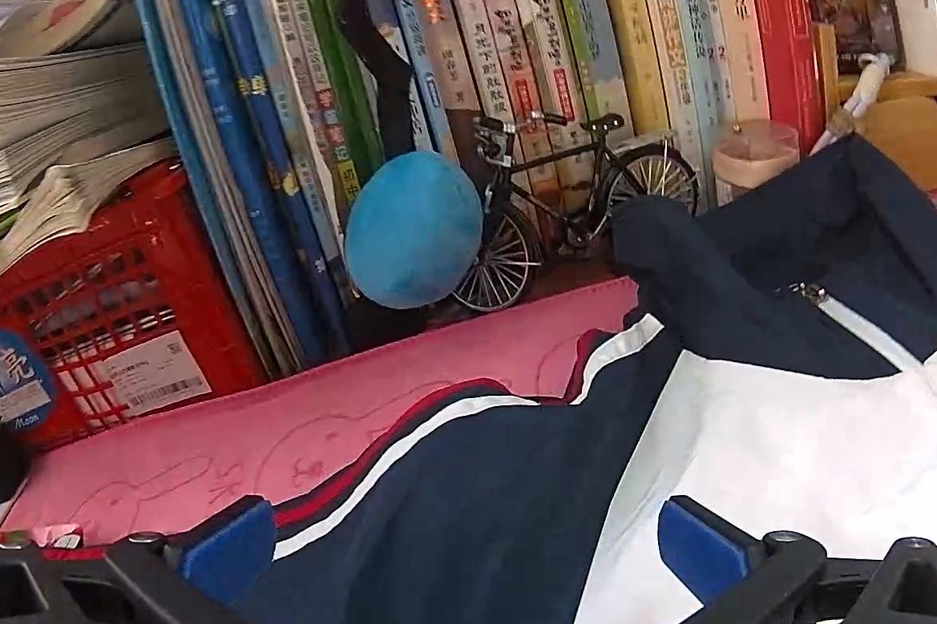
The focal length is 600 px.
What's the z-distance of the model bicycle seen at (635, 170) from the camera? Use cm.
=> Estimated at 32 cm.
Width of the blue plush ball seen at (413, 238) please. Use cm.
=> Close to 6 cm.
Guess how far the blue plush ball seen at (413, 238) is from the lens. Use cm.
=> That's 27 cm.
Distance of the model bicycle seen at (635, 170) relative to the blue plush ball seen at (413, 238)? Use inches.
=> Approximately 6 in.
